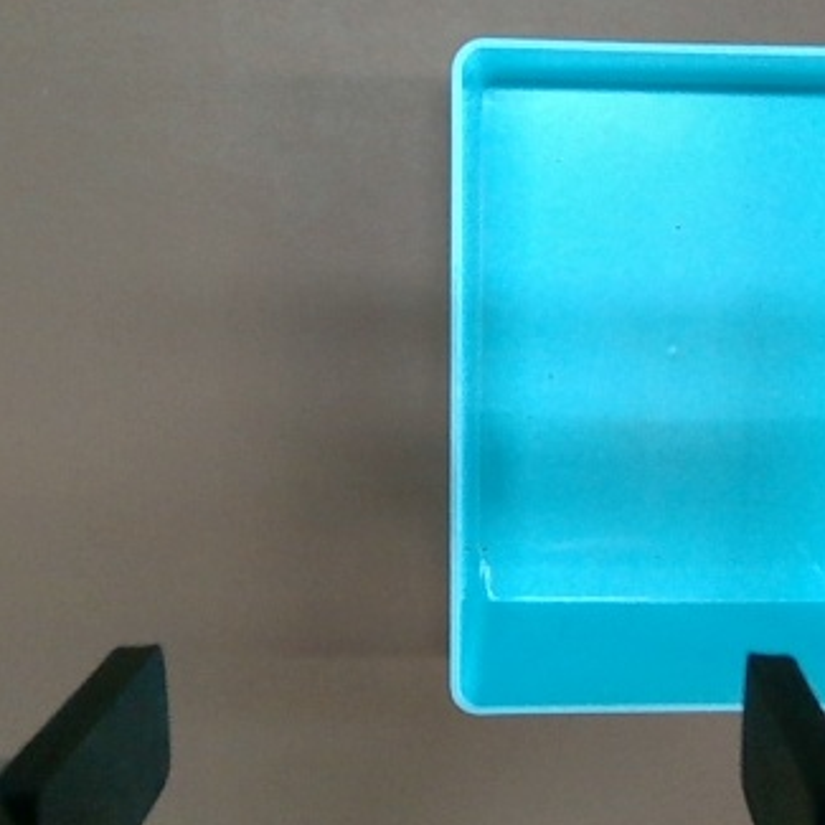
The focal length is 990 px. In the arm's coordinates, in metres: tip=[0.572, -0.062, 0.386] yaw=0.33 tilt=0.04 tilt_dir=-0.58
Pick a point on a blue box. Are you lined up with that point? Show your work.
Blue box: pixel (717, 252)
Going straight down, the gripper lands at: (487, 328)
Offset right in the picture ≈ 0.128 m
Offset up in the picture ≈ 0.040 m
Picture right, in the arm's axes = (cos(yaw), sin(yaw)) = (cos(0.33), sin(0.33)) = (0.946, 0.324)
Picture up, in the arm's axes = (-sin(yaw), cos(yaw)) = (-0.324, 0.946)
Move = offset right × picture right + offset up × picture up = 0.128 × (0.946, 0.324) + 0.040 × (-0.324, 0.946) = (0.108, 0.079) m
Goal = tip + move = (0.572, -0.062) + (0.108, 0.079) = (0.680, 0.017) m
Length of the move = √(0.108² + 0.079²) = 0.134 m
Lined up (within 0.02 m)? 0.134 ≥ 0.02, so no
